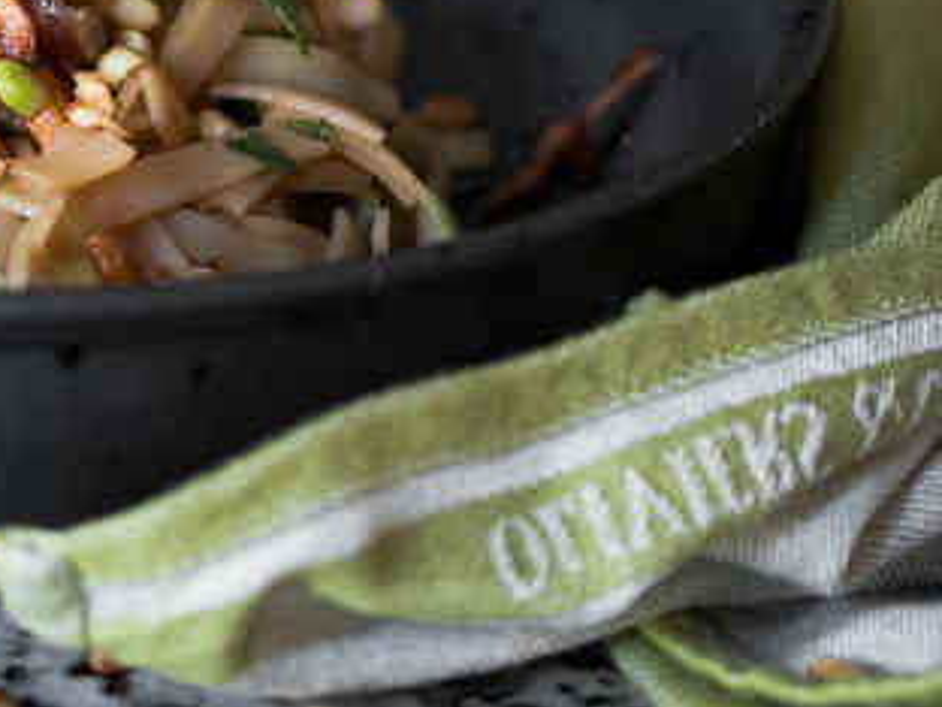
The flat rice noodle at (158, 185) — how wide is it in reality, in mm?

Roughly 8 millimetres

